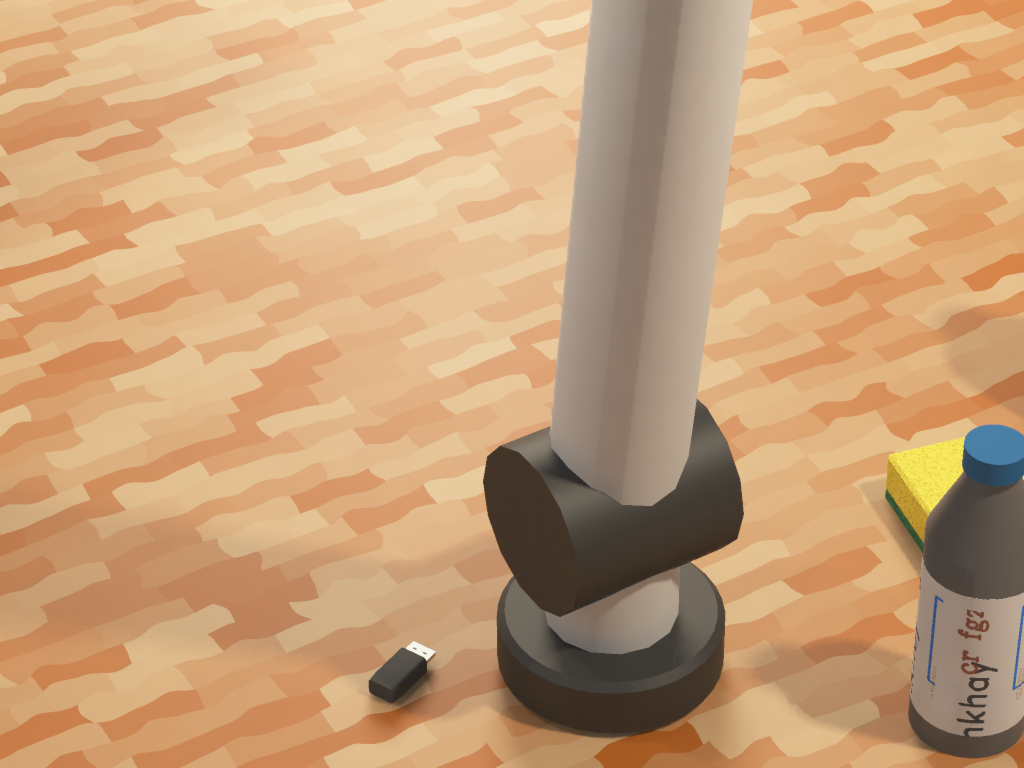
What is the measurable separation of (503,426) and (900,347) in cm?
23.9

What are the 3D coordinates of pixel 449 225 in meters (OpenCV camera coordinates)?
(-0.038, -0.096, 1.937)

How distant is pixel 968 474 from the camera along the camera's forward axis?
1490 mm

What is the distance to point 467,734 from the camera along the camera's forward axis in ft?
5.219

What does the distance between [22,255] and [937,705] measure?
0.658 meters

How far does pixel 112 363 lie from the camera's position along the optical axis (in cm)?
183.2

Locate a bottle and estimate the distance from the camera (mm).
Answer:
(973,605), 1513 mm

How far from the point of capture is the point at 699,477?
60.55 inches

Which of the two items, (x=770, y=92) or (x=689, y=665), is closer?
(x=689, y=665)

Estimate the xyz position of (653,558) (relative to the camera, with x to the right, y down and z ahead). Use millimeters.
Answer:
(68, 84, 1539)

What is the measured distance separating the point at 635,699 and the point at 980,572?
18.7cm

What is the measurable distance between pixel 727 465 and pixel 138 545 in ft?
1.140

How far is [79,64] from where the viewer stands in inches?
82.06

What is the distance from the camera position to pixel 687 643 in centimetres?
159.0

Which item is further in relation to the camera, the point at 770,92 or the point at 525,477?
the point at 770,92

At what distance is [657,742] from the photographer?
1.585m

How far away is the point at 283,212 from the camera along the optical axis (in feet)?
6.396

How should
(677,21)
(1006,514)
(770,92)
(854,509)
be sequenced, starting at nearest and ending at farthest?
(677,21) → (1006,514) → (854,509) → (770,92)
